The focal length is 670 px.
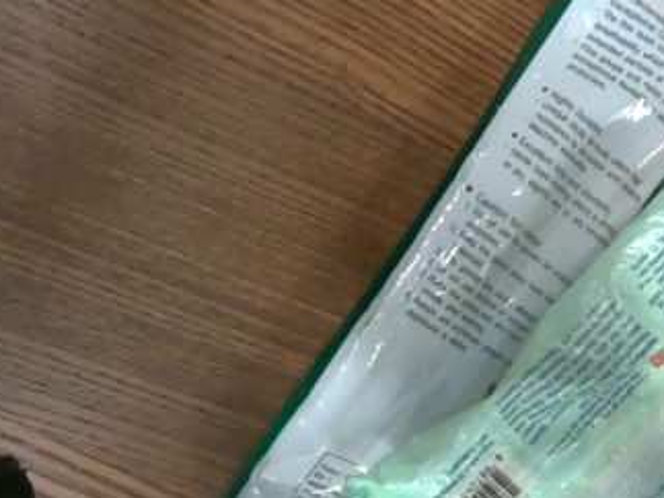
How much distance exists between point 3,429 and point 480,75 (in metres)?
0.166

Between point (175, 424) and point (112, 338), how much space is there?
30mm

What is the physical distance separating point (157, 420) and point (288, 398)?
3.7 centimetres

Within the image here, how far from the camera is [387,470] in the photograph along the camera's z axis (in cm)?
16.3

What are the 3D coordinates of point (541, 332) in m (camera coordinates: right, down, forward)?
(0.051, 0.020, 0.159)

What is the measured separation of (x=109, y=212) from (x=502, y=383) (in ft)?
0.373

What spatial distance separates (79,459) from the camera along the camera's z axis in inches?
7.57

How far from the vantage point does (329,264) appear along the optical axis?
192 mm

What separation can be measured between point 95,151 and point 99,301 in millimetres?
41

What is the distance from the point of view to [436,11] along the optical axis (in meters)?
0.188

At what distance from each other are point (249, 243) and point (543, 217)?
0.081m

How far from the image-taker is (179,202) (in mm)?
188

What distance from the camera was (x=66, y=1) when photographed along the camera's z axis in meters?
0.182

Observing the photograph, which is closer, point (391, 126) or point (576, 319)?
point (576, 319)

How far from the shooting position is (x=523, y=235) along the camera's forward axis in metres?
0.177

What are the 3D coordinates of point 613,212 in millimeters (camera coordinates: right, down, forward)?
(77, -10, 177)

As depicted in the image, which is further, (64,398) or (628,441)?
(64,398)

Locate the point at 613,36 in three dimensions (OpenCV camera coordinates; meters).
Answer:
(0.077, -0.058, 0.176)

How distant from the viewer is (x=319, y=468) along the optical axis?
0.178 meters

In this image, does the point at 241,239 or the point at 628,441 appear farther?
the point at 241,239

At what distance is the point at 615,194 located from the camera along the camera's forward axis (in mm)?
177
